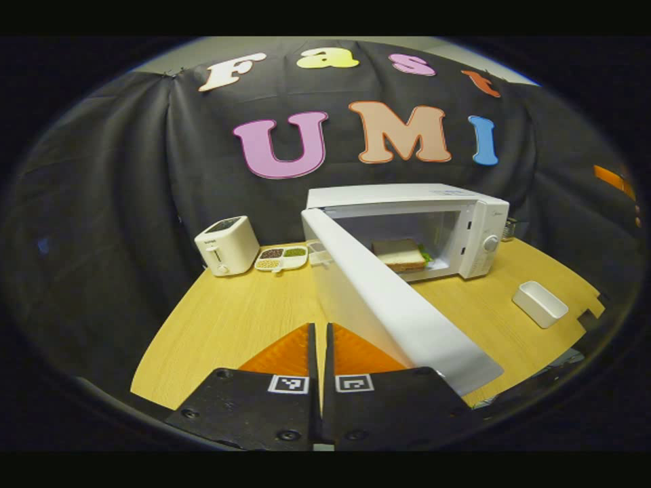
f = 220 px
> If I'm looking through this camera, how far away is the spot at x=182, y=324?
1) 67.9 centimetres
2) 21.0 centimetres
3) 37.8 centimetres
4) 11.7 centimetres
3)
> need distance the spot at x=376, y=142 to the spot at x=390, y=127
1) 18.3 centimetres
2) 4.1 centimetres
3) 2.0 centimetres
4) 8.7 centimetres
4)
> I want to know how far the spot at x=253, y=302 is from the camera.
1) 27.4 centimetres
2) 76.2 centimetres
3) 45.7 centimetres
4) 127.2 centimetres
3)
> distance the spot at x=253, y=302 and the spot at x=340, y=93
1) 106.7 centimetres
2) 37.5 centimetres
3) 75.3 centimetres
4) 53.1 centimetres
3)
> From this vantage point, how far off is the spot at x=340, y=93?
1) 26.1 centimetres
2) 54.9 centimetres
2)
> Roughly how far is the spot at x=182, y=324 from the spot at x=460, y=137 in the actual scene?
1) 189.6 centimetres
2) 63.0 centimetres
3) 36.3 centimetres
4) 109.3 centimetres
4)
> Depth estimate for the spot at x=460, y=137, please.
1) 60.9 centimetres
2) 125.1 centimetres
1)
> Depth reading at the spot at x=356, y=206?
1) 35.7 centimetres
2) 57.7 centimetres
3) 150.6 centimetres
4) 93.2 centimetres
1)
